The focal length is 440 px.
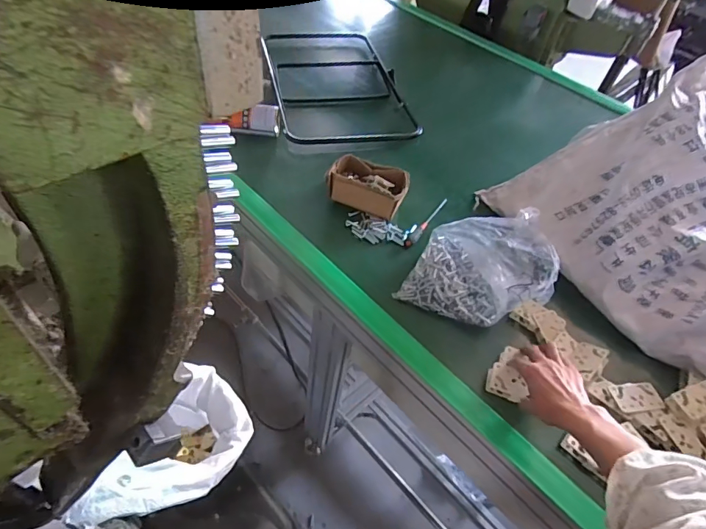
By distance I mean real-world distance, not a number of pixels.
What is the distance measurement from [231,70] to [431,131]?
2.06 m

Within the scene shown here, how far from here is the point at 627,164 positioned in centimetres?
81.8

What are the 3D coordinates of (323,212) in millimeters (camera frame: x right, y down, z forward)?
(-60, -102, 879)

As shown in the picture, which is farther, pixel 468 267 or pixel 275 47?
pixel 275 47

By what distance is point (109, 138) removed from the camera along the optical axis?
11.8 centimetres

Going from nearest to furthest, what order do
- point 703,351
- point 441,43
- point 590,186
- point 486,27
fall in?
point 703,351, point 590,186, point 441,43, point 486,27

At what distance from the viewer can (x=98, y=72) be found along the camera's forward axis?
106 mm

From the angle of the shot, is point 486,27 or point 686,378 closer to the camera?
point 686,378

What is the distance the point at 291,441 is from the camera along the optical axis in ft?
4.46

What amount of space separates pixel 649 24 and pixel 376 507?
5.800ft

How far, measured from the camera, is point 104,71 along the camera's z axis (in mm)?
107

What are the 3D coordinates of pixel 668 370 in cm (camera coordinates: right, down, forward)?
(51.7, 17.5, 74.7)

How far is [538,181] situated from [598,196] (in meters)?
0.12

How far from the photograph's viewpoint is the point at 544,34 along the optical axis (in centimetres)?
167.4

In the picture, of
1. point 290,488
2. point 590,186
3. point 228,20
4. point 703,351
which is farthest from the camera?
point 290,488

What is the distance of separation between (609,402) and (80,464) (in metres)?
0.68

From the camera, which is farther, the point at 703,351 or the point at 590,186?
the point at 590,186

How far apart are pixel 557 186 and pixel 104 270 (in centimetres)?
88.3

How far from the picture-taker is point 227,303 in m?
1.46

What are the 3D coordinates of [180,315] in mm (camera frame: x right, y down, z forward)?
(-76, 23, 193)

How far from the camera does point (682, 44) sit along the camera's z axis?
6.286 ft

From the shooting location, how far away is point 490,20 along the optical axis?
220.2cm

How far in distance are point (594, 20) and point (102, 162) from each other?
76.34 inches
